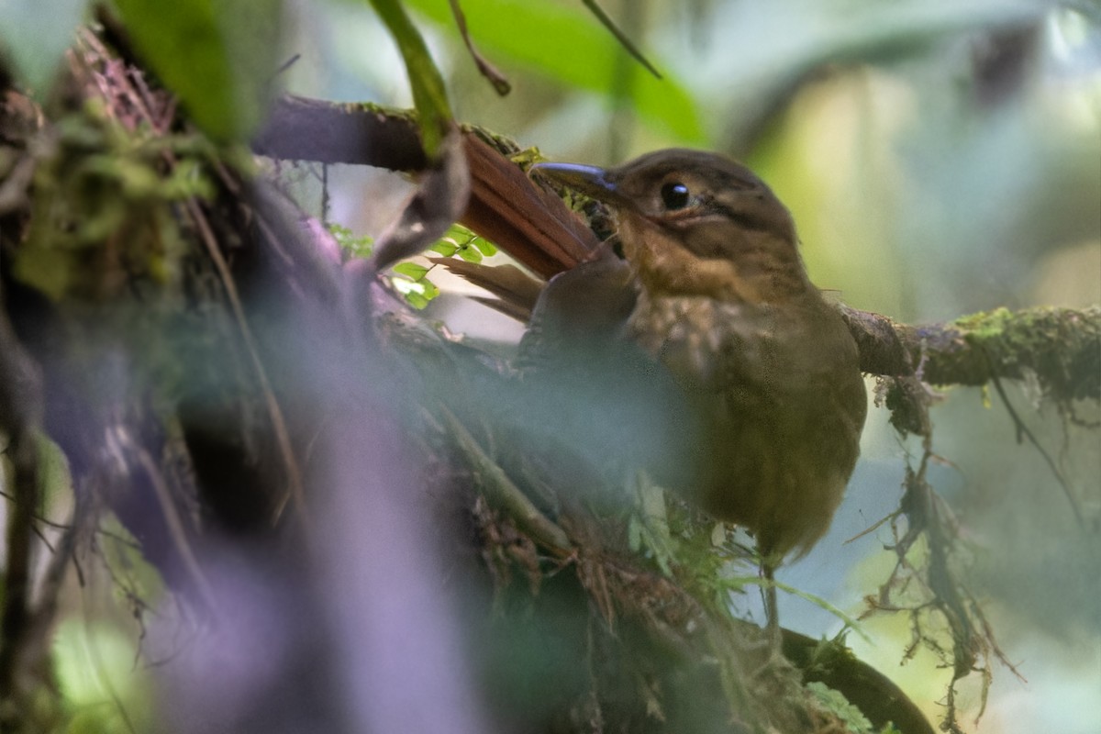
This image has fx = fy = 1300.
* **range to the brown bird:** 296 mm
